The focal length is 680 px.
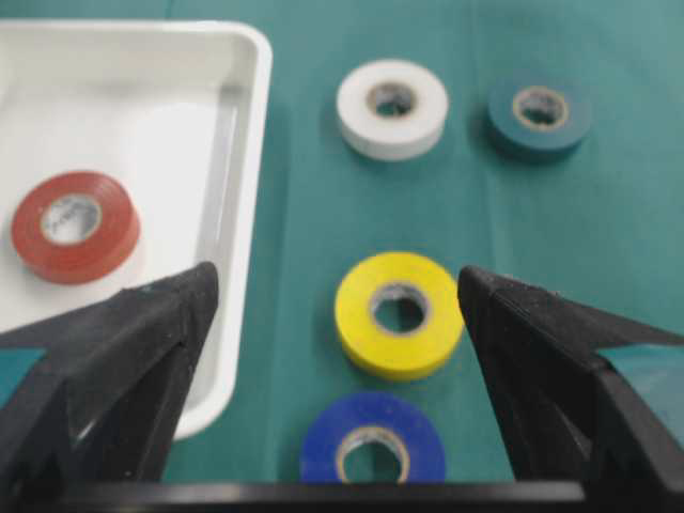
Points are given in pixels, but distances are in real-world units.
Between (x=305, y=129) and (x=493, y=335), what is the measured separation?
1.191 ft

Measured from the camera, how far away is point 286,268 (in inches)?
16.96

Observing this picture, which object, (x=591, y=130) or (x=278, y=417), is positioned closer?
(x=278, y=417)

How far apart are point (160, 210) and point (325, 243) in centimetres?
11.3

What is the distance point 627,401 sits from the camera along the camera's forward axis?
0.090 metres

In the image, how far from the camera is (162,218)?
1.474 feet

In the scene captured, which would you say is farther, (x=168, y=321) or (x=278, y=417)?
(x=278, y=417)

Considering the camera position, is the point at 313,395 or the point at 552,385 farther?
the point at 313,395

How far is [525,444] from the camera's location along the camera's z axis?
128 mm

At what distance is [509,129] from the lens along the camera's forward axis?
463mm

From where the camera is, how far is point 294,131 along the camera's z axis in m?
0.485

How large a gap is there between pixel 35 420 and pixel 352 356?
312 millimetres

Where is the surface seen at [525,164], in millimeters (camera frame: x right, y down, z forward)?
(133, -60, 471)

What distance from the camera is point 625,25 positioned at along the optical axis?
538 millimetres

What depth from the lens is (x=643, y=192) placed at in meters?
0.459

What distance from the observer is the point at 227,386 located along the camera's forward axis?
349 mm

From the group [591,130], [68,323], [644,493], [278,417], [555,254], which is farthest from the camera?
[591,130]

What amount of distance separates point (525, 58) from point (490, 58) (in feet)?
0.088

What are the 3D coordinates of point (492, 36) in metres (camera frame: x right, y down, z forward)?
(0.125, -0.167, 0.531)

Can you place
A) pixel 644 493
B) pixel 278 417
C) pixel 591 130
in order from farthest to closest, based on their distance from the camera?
pixel 591 130, pixel 278 417, pixel 644 493

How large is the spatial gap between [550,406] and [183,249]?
33.6 cm

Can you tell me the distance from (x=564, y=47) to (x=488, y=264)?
0.679ft

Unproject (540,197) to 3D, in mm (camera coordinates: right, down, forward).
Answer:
(140, -36, 458)
